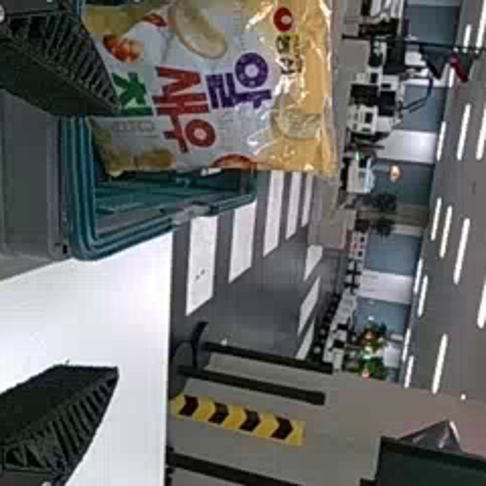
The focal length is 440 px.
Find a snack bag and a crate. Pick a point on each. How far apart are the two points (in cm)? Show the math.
Snack bag: at (219, 69), depth ≈ 35.7 cm
Crate: at (17, 189), depth ≈ 19.6 cm
Offset in the image plane ≈ 13.5 cm
Depth offset = 35.7 - 19.6 = 16.1 cm
Total distance = √(offset in the image plane² + depth offset²) = √(13.5² + 16.1²) = 21.0 cm
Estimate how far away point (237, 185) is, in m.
0.48
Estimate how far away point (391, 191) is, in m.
12.91
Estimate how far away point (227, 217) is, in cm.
310.5
